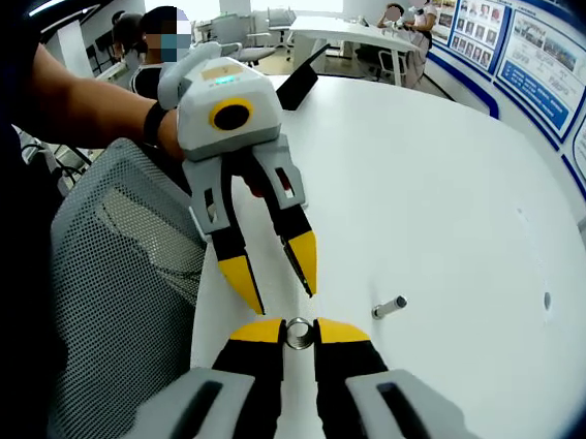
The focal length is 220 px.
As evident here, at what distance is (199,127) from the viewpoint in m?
0.119

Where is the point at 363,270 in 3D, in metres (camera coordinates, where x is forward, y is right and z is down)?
(0.234, 0.079, 0.058)

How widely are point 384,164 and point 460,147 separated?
0.248m

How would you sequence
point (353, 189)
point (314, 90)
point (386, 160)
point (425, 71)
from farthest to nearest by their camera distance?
1. point (425, 71)
2. point (314, 90)
3. point (386, 160)
4. point (353, 189)

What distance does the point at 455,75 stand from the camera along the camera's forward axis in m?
1.892

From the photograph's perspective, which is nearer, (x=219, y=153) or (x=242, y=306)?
(x=219, y=153)

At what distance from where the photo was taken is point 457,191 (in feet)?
0.978

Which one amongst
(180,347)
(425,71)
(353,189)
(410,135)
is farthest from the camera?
(425,71)

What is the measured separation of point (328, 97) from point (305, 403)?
0.563m

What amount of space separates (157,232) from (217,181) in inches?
4.85

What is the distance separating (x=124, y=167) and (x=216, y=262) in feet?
0.495

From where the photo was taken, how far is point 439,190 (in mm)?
299

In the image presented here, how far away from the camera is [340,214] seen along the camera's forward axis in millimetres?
276

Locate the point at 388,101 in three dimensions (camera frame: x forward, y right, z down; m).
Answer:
(0.461, 0.240, -0.301)

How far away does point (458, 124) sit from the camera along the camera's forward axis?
1.419 ft

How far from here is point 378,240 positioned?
254 mm

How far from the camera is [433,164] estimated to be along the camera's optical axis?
33.2 centimetres

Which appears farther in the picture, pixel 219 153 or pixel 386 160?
pixel 386 160

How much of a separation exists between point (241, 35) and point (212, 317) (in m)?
2.665

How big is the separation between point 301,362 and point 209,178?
18.7 centimetres

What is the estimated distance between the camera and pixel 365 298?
0.711ft

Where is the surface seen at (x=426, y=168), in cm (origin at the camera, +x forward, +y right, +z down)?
(32.5, 23.3, -8.9)
